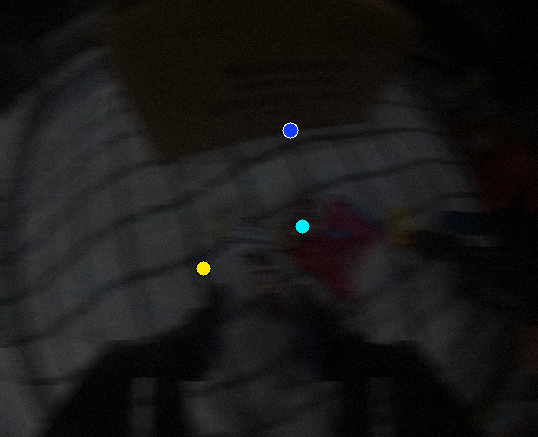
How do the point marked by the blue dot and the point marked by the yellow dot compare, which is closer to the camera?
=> The point marked by the yellow dot
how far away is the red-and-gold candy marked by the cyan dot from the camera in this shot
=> About 0.170 metres
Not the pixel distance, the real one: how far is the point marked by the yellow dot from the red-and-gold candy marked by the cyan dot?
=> About 0.084 metres
